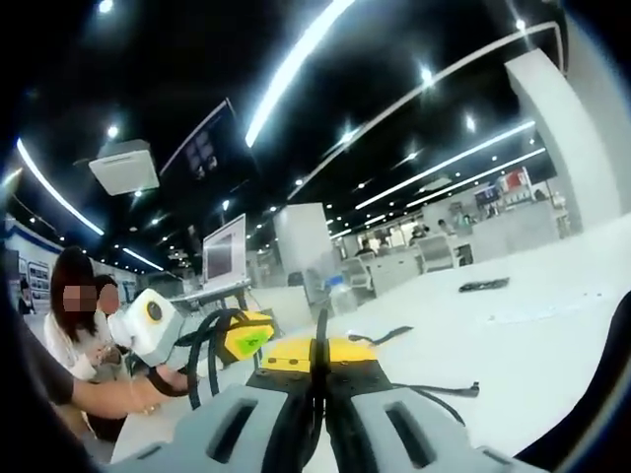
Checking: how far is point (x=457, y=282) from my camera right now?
about 59 centimetres
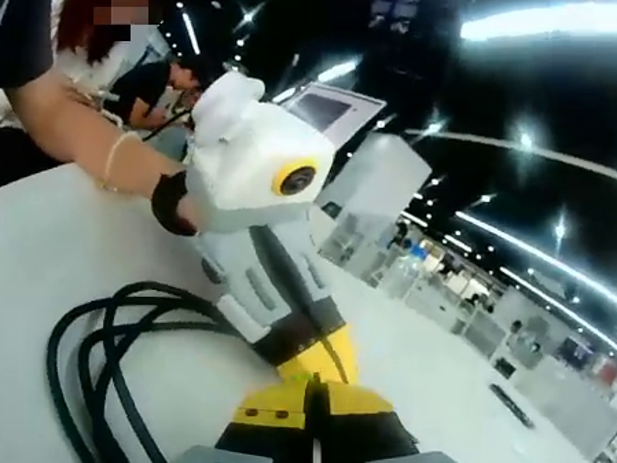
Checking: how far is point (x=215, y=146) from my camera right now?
about 15 centimetres
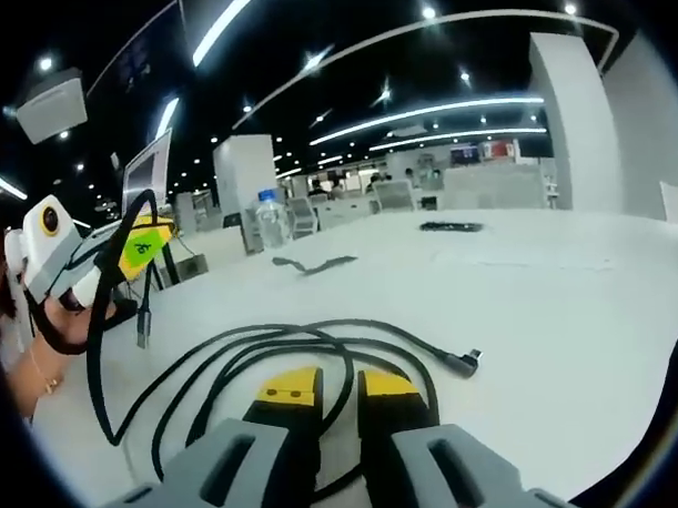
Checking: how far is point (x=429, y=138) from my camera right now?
about 456 centimetres
